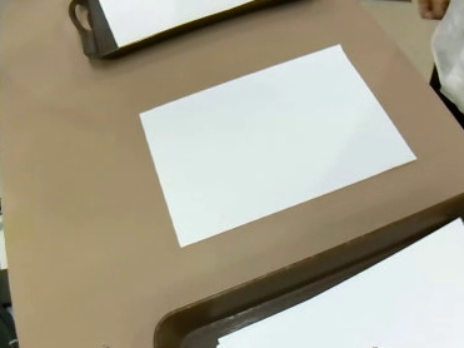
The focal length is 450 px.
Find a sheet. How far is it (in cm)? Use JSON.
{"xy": [280, 137], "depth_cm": 54.5}
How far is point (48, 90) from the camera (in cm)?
63.9
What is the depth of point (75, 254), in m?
0.511
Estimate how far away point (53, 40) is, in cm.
69.6
